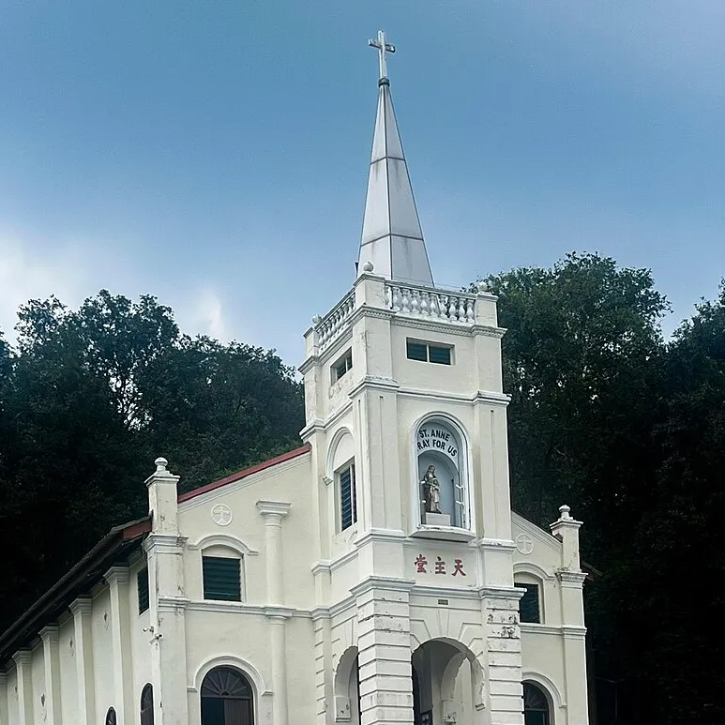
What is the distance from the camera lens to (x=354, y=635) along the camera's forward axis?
110 ft

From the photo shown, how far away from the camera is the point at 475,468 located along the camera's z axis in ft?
116

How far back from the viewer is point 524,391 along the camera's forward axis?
5760cm

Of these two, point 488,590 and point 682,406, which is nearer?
point 488,590

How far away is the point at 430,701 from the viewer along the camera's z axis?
115 ft

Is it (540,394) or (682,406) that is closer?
(682,406)

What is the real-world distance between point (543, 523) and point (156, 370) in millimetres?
18927

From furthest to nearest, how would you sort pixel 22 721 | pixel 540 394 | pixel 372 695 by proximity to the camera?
1. pixel 540 394
2. pixel 22 721
3. pixel 372 695

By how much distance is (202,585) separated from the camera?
112 ft

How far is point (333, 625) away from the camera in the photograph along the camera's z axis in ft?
114

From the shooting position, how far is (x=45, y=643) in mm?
41099

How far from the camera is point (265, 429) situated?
6190 centimetres

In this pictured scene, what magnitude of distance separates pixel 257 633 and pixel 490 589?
5139 mm

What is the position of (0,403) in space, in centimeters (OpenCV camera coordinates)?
(-1240, 141, 5455)

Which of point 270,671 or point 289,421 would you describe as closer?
point 270,671

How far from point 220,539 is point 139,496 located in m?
20.7

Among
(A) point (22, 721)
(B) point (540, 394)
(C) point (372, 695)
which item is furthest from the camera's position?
(B) point (540, 394)

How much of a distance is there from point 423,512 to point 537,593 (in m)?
4.89

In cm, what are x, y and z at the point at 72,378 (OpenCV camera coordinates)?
(-1034, 57, 5686)

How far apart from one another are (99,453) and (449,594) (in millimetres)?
23995

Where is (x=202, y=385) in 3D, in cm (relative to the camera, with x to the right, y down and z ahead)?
(-653, 96, 6487)

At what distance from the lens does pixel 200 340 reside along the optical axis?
6850 centimetres

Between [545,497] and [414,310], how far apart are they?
20.2m
